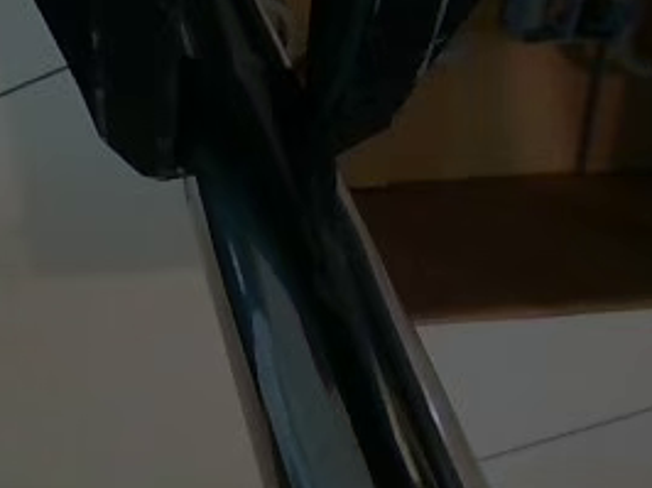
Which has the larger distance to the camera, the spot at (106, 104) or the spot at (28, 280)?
the spot at (28, 280)
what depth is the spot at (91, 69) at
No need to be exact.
83 mm
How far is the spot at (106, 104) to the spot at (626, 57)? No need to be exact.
659 mm
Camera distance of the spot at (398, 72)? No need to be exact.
93 mm
